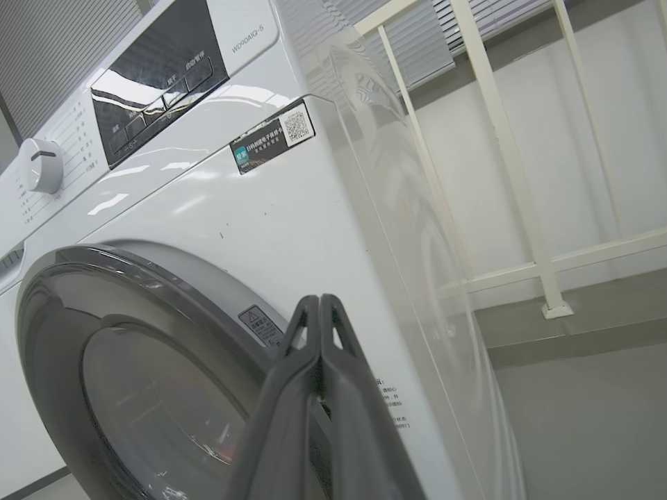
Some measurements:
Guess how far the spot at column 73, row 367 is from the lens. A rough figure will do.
40 centimetres

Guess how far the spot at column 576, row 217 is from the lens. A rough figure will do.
97 centimetres

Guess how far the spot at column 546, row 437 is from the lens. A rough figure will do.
73 centimetres

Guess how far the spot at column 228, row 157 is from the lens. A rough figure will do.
25 centimetres

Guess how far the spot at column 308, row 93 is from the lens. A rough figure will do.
22 centimetres

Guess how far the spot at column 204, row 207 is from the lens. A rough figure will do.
27 centimetres

